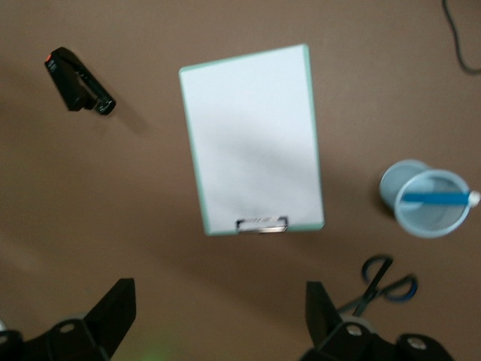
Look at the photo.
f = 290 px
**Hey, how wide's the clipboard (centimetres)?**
Approximately 22.4 cm

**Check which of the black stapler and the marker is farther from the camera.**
The black stapler

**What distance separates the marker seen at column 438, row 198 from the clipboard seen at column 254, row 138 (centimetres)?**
Approximately 28.8 cm

